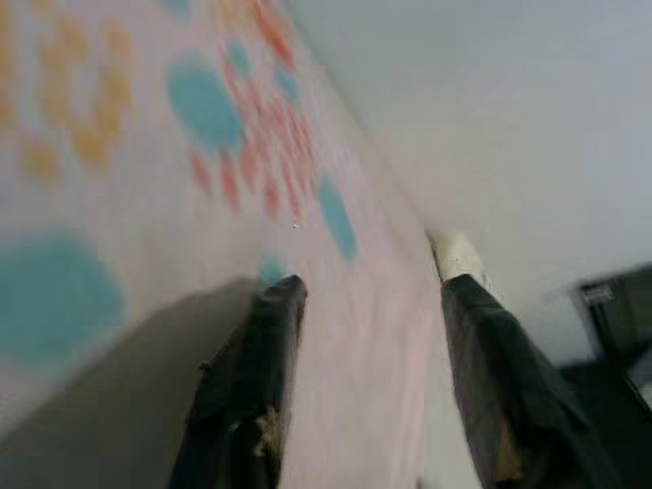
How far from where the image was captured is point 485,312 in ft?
0.27

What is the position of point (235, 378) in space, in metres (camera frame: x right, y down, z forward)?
(-0.015, 0.023, 0.068)

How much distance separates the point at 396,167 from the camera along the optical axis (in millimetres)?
880

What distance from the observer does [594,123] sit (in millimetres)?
849

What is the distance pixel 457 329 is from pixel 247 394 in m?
0.05

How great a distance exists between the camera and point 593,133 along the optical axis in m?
0.86

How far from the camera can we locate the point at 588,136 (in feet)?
2.81

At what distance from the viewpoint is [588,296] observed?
3.329 ft

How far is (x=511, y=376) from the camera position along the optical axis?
67 mm

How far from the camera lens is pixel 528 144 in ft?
2.83

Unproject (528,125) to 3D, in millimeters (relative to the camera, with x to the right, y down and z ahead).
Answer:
(417, -234, 851)

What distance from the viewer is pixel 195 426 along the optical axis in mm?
65

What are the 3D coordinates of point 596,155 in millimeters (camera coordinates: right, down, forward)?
(572, -177, 871)
